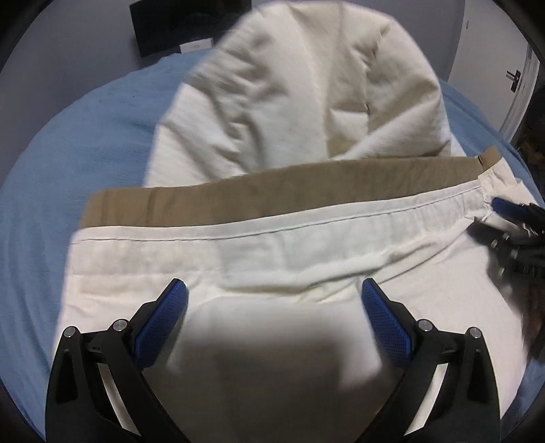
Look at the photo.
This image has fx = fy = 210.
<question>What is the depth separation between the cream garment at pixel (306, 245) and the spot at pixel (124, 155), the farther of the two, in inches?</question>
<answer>2.6 inches</answer>
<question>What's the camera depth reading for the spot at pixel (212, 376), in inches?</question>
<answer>3.3 inches</answer>
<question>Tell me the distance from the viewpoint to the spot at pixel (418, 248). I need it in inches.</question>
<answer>4.3 inches</answer>
